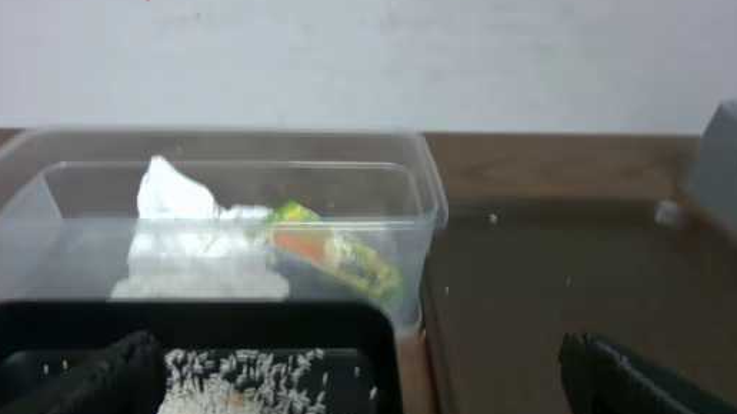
### What's the z-distance of the spot at (307, 409) from the camera? A rough figure will do.
~29 cm

### From the camera, how far is the spot at (600, 300)? A rough figure will do.
~38 cm

### Please report the distance between the lens and the spot at (309, 281). A rough figure will do.
~32 cm

### Would the spot at (336, 379) be more than 15 cm from the camera in this shot?
yes

